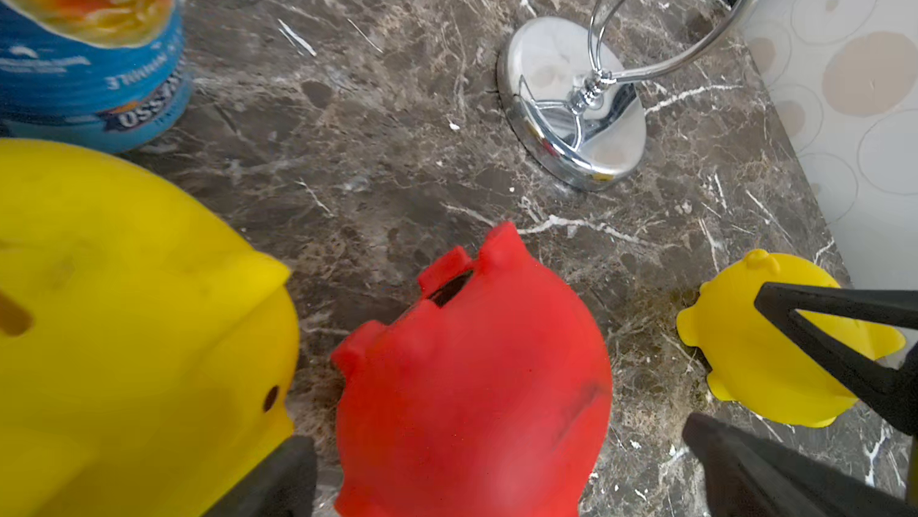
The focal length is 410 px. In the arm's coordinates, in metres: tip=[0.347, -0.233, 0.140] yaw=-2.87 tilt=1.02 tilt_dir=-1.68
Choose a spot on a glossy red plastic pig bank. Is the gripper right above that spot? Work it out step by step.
Glossy red plastic pig bank: pixel (471, 369)
Going straight down, the gripper lands at: (445, 453)
Offset right in the picture ≈ 0.006 m
Offset up in the picture ≈ 0.023 m
Picture right, in the arm's axes = (cos(yaw), sin(yaw)) = (cos(-2.87), sin(-2.87)) = (-0.963, -0.268)
Picture up, in the arm's axes = (-sin(yaw), cos(yaw)) = (0.268, -0.963)
Move = offset right × picture right + offset up × picture up = 0.006 × (-0.963, -0.268) + 0.023 × (0.268, -0.963) = (0.000, -0.024) m
New position = tip + move = (0.347, -0.233) + (0.000, -0.024) = (0.347, -0.257) m
Length of the move = √(0.000² + (-0.024)²) = 0.024 m
Lined up (within 0.02 m)? 0.024 ≥ 0.02, so no
